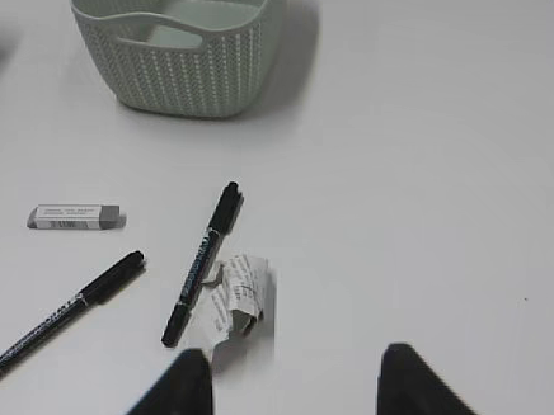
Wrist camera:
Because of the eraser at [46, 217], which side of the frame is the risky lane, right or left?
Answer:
Left
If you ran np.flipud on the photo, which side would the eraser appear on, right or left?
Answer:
Left
